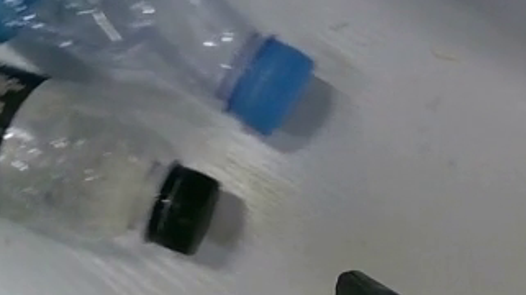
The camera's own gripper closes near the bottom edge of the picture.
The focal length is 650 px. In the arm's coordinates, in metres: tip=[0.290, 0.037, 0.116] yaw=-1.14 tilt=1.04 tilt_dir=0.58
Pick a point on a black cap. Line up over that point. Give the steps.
Black cap: pixel (184, 208)
Going straight down, the gripper lands at: (224, 291)
Gap right in the picture ≈ -0.008 m
Gap up in the picture ≈ 0.028 m
Picture right, in the arm's axes = (cos(yaw), sin(yaw)) = (cos(-1.14), sin(-1.14)) = (0.418, -0.909)
Picture up, in the arm's axes = (-sin(yaw), cos(yaw)) = (0.909, 0.418)
Move = gap right * picture right + gap up * picture up = -0.008 * (0.418, -0.909) + 0.028 * (0.909, 0.418) = (0.022, 0.019) m
Goal = tip + move = (0.290, 0.037) + (0.022, 0.019) = (0.312, 0.056) m
Distance to move = sqrt(0.022^2 + 0.019^2) = 0.029 m
Already lined up (within 0.02 m)? 0.029 >= 0.02, so no
